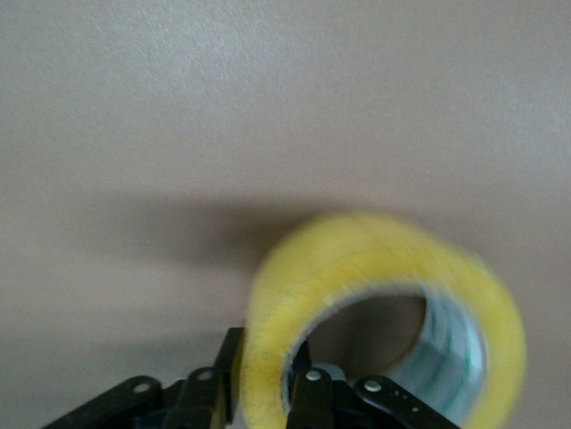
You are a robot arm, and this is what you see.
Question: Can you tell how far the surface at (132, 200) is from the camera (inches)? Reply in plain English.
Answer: Somewhere near 5.7 in.

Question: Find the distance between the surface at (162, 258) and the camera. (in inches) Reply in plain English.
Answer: Around 5.9 in.

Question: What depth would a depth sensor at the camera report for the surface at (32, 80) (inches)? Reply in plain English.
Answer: Roughly 5.1 in.

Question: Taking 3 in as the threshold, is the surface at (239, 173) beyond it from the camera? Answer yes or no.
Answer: yes

